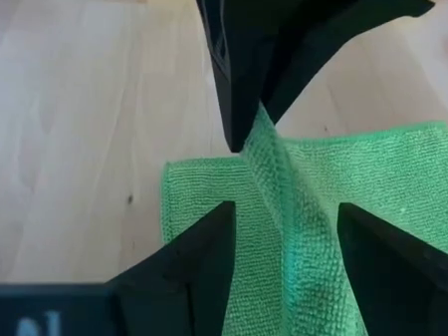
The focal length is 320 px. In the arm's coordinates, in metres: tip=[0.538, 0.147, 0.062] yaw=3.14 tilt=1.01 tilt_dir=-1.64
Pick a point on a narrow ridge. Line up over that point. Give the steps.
Narrow ridge: pixel (263, 146)
Spot straight below the gripper: (268, 277)
Offset right in the image ≈ -0.010 m
Offset up in the image ≈ 0.029 m
Image right, in the arm's axes = (cos(yaw), sin(yaw)) = (cos(3.14), sin(3.14)) = (-1.000, 0.002)
Image up, in the arm's axes = (-sin(yaw), cos(yaw)) = (-0.002, -1.000)
Move = offset right * image right + offset up * image up = -0.010 * (-1.000, 0.002) + 0.029 * (-0.002, -1.000) = (0.010, -0.029) m
Goal = tip + move = (0.538, 0.147) + (0.010, -0.029) = (0.548, 0.118) m
Distance to move = sqrt(0.010^2 + (-0.029)^2) = 0.031 m
Lined up already (within 0.02 m)? 0.031 >= 0.02, so no
